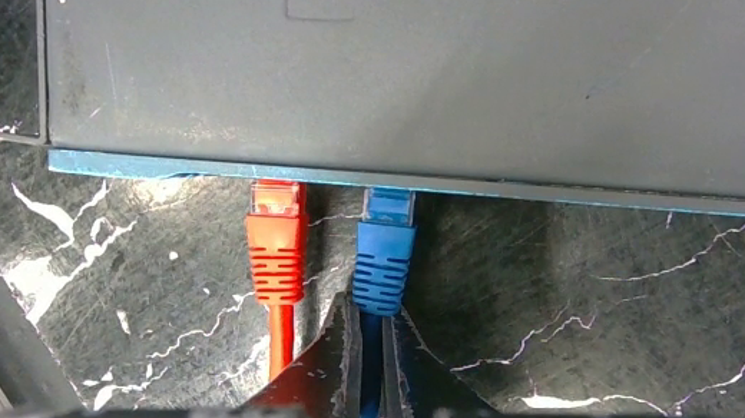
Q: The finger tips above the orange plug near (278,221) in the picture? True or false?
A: False.
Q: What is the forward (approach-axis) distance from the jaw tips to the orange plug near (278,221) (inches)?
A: 0.3 inches.
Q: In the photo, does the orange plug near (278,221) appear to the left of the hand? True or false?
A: True.
